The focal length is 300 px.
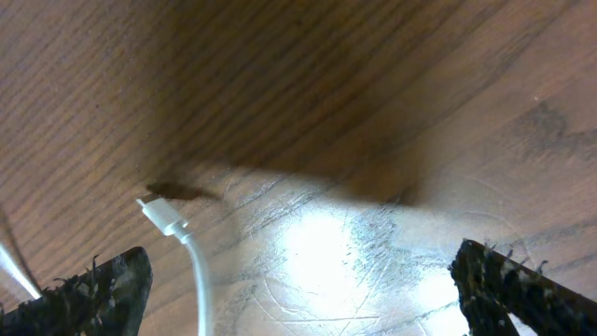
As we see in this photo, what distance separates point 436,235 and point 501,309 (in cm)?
4.3

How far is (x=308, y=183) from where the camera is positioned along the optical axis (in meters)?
0.12

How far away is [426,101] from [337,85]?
0.03m

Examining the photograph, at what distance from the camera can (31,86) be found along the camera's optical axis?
0.418 feet

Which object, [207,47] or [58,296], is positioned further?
[207,47]

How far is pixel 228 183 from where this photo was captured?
12.7 cm

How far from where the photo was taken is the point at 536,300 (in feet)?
0.21

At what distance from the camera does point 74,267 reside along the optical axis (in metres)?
0.15

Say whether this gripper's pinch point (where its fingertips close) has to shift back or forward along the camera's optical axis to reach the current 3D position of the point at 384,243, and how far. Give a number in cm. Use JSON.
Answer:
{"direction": "forward", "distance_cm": 2.9}

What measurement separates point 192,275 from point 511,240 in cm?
13.5

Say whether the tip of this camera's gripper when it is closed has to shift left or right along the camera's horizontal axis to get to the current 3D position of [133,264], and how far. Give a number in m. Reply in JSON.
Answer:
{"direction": "left", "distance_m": 0.046}

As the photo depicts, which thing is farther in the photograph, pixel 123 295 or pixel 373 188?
pixel 373 188

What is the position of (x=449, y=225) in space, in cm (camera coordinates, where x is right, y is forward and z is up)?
(6.1, 11.9, -2.3)

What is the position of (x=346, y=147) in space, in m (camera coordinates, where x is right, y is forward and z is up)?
(0.020, 0.117, 0.007)

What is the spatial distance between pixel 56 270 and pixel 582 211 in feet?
0.76

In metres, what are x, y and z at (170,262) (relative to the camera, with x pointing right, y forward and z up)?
(-0.058, 0.139, -0.044)

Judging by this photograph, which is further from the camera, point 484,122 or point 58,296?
point 484,122

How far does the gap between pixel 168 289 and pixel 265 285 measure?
4.8 cm

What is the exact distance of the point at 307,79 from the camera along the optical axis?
0.372 ft

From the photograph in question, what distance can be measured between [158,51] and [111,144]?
45mm

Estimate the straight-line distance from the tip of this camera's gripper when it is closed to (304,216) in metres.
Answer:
0.03

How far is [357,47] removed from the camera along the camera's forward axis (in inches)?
4.28

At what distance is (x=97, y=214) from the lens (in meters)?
0.14

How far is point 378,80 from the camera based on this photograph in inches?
4.35

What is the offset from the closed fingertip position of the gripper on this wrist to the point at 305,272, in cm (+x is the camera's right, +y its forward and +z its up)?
(0.4, 3.7, -1.1)
